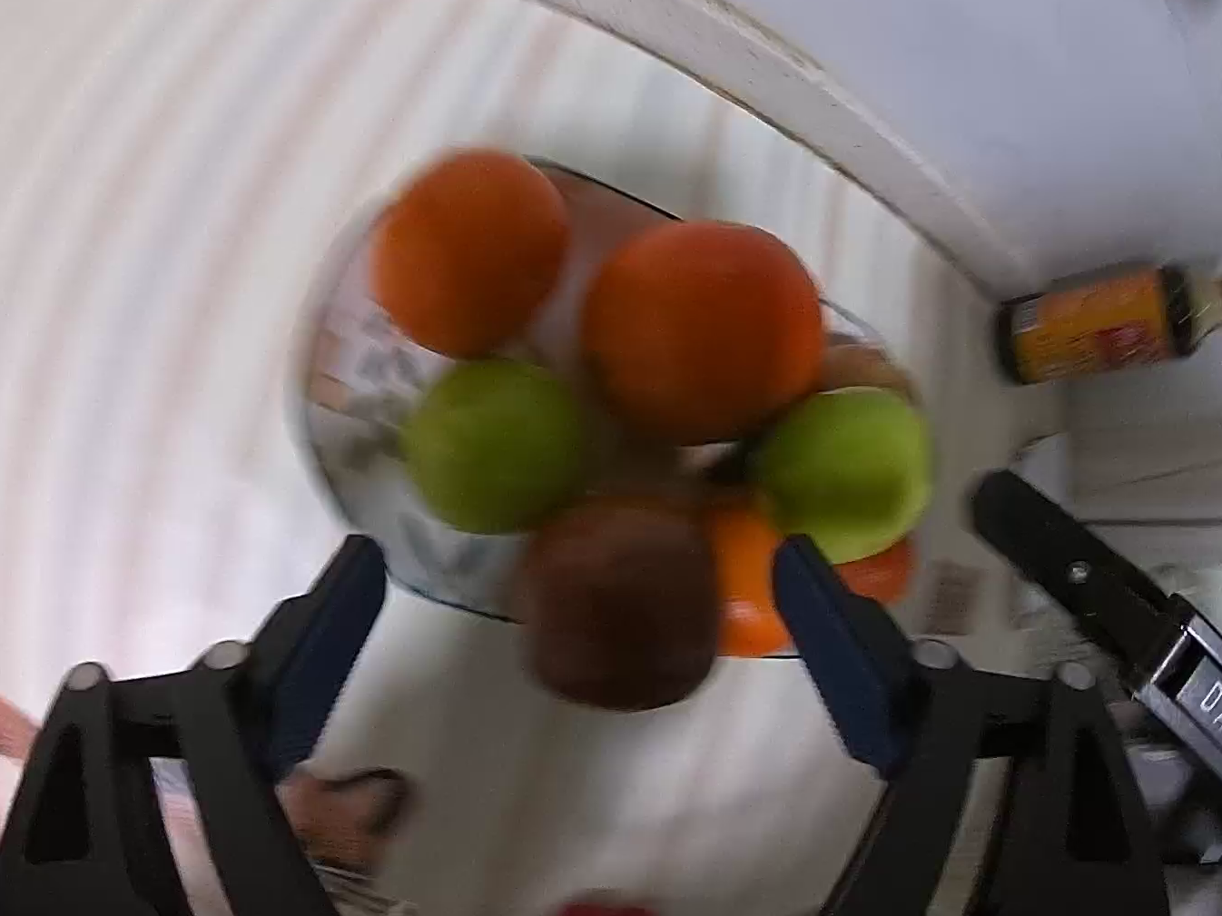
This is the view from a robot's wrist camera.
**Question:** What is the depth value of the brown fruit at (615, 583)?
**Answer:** 5.5 in or so.

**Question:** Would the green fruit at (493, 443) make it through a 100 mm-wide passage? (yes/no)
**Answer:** yes

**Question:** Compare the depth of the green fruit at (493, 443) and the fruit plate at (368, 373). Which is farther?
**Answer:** The fruit plate sits farther back.

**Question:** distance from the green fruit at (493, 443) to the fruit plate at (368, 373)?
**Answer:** My estimate is 2.5 in.

